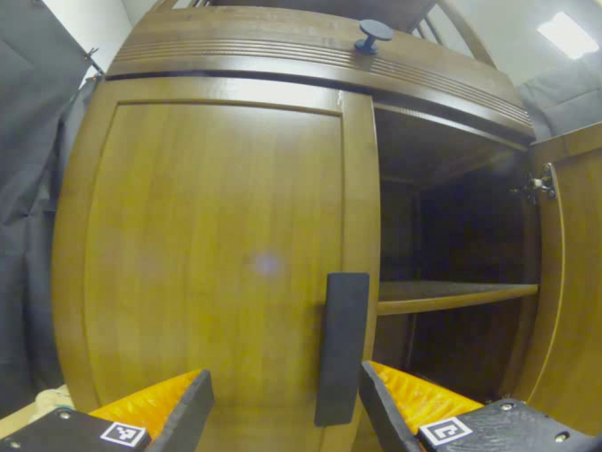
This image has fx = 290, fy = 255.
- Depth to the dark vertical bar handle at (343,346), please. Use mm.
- Its depth is about 167 millimetres.
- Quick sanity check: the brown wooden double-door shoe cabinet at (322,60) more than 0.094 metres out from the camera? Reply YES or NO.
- YES
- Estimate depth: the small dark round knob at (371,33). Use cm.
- Around 21 centimetres.
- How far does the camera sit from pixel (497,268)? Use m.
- Depth: 0.34 metres.
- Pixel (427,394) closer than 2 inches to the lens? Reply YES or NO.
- NO
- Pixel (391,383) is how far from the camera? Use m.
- 0.12 metres.
